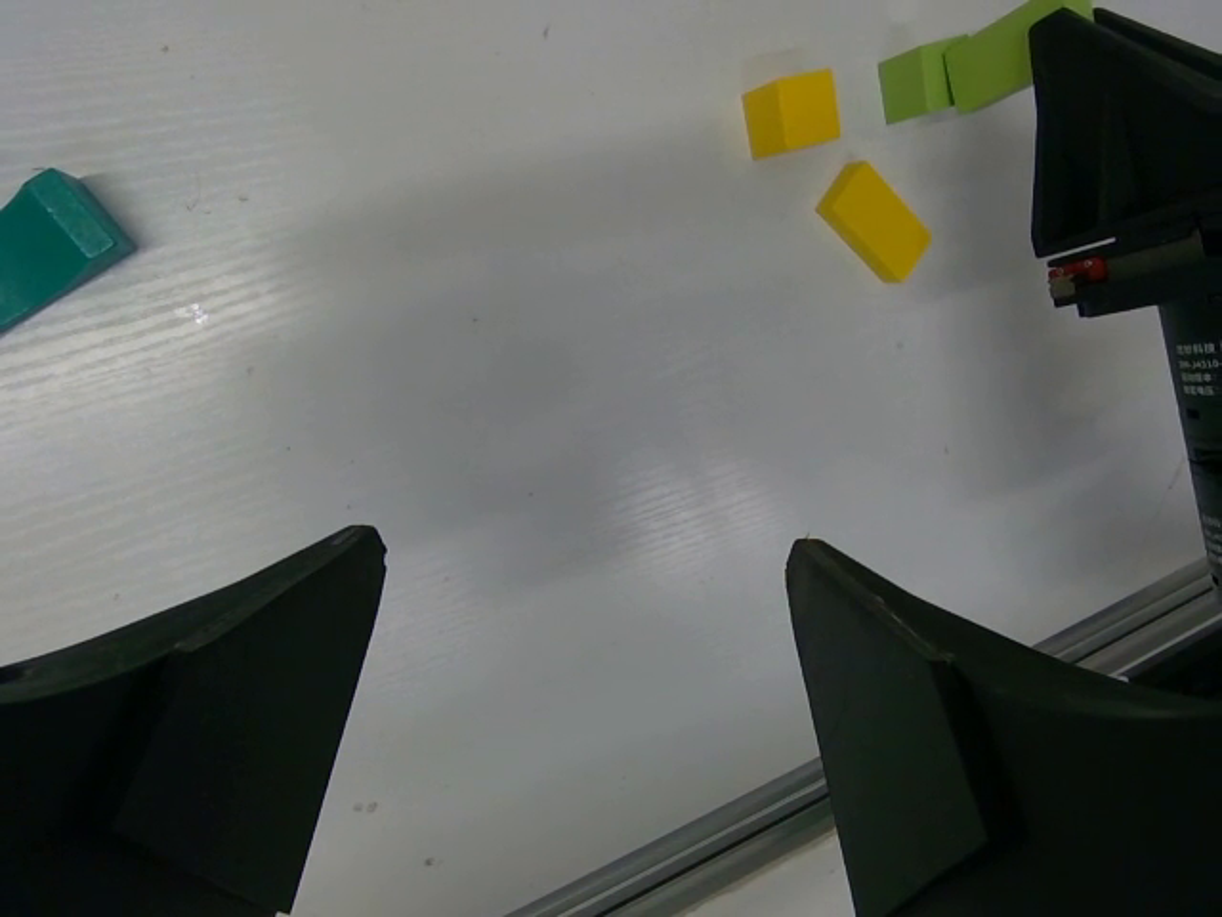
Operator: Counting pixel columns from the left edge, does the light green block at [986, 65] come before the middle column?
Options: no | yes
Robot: no
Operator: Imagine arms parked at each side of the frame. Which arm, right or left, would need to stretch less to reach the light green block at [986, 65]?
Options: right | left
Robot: right
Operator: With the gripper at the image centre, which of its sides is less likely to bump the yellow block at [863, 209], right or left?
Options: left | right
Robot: left
